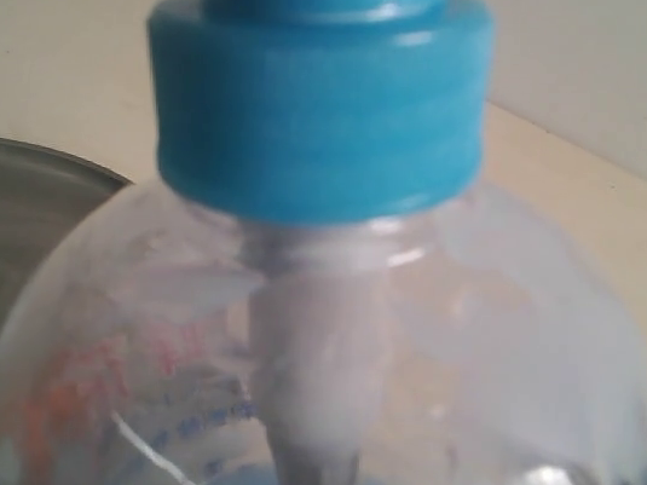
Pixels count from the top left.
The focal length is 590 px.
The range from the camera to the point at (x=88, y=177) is 30.3 cm.
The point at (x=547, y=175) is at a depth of 41.7 cm.
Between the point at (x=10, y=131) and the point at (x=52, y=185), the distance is 5.4 cm.
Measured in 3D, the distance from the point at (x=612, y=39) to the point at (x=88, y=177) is 34.4 cm.
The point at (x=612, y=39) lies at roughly 40.3 cm from the camera.
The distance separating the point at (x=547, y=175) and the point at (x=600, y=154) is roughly 6.5 cm.
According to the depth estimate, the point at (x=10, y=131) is 32.3 cm from the camera.
